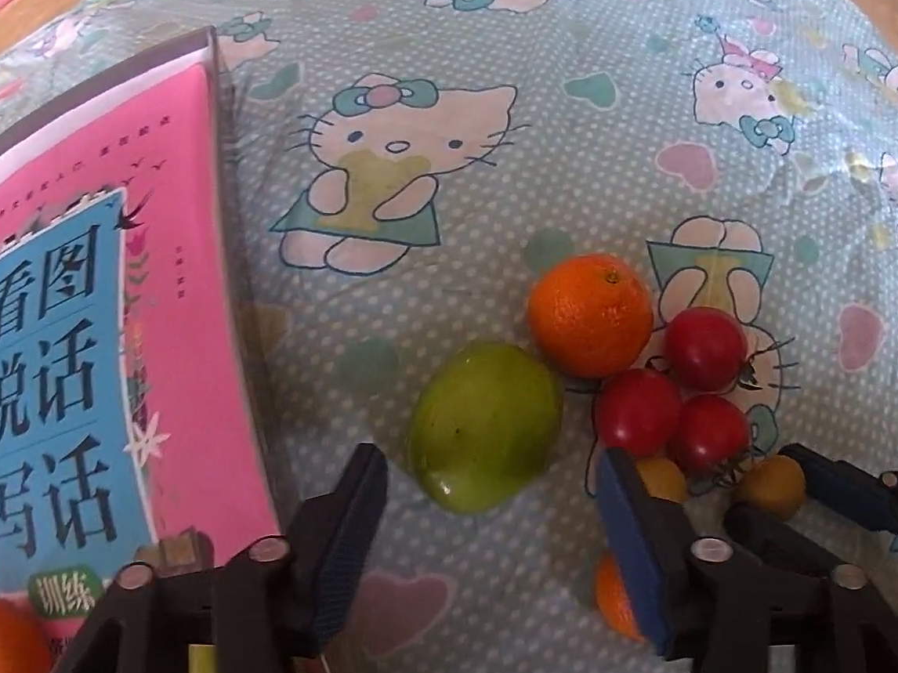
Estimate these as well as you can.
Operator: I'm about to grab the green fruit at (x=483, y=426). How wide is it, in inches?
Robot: Looks like 2.0 inches.
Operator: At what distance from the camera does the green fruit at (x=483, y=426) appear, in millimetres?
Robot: It's roughly 129 millimetres from the lens.
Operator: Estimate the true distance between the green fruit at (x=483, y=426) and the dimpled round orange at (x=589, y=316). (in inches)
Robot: They're about 1.9 inches apart.
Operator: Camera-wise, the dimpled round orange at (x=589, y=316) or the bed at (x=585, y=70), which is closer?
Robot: That would be the dimpled round orange.
